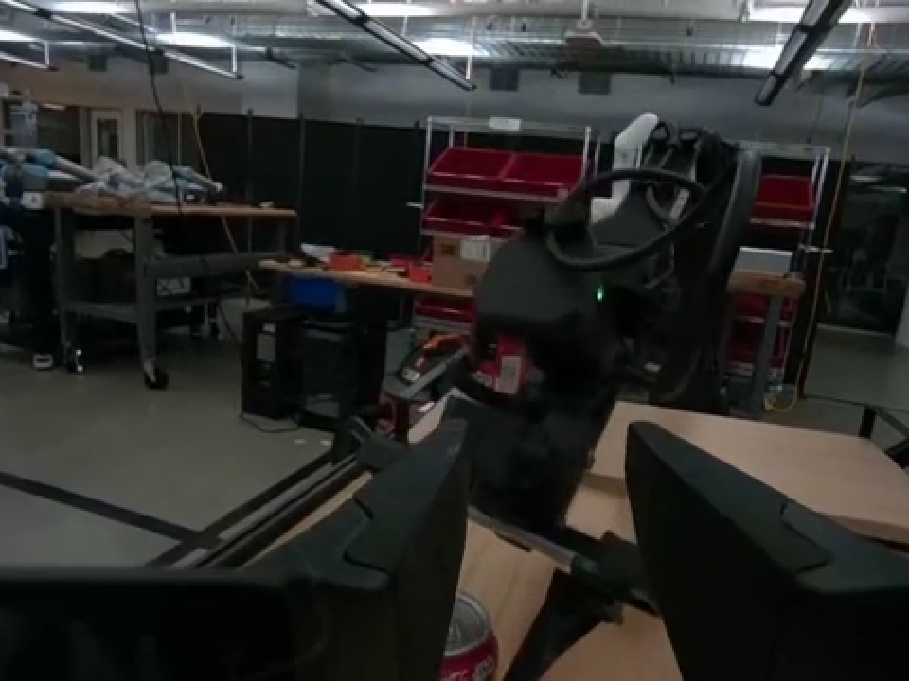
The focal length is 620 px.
Compared with the fingertips, the can at (x=474, y=653) sits off to the side by 0.8 inches left.
In my own camera frame, to point at the can at (x=474, y=653) I have to go down.
Moving straight along its axis, the tool tip reaches the level of the can at (x=474, y=653) after 5.1 inches.
